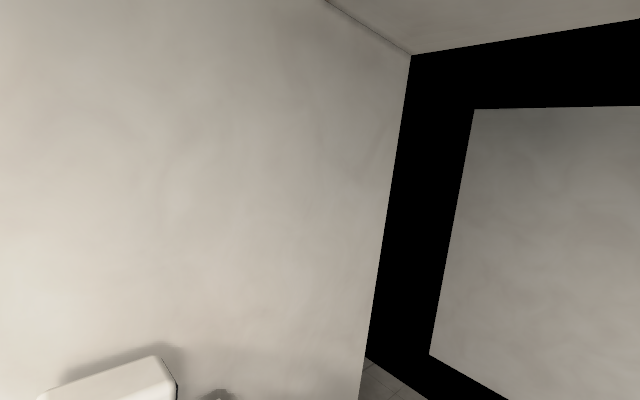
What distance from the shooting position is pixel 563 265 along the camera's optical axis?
2.748m

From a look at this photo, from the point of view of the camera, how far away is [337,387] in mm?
2045

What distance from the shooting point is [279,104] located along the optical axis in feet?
4.329

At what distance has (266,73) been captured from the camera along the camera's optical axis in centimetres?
124.9

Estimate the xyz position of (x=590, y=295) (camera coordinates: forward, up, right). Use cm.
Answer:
(262.0, -81.5, 230.8)

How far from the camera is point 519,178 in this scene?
298.1 cm

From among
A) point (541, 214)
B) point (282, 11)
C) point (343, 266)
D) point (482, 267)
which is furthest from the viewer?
point (482, 267)

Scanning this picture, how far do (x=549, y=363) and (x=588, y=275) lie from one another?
901 mm

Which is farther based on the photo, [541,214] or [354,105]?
[541,214]

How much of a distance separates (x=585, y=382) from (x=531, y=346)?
0.429 m

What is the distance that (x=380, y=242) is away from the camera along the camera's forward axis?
2084mm

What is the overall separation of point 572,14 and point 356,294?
5.744ft

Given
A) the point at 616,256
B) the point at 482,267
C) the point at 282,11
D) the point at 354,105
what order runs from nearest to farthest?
the point at 282,11 → the point at 354,105 → the point at 616,256 → the point at 482,267

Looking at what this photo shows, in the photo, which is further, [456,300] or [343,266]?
[456,300]

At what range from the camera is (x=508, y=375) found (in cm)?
306.6

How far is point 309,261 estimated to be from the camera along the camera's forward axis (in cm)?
163.1

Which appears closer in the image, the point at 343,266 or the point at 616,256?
the point at 343,266

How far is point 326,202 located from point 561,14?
50.78 inches

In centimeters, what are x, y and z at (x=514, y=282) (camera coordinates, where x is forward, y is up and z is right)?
(302.0, -81.1, 191.2)

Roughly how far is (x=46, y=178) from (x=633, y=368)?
3.876 meters

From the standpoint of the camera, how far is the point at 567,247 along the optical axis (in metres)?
2.727

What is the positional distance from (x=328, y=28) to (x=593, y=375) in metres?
3.446

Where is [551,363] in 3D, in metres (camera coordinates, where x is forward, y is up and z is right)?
(2.817, -1.500, 2.123)
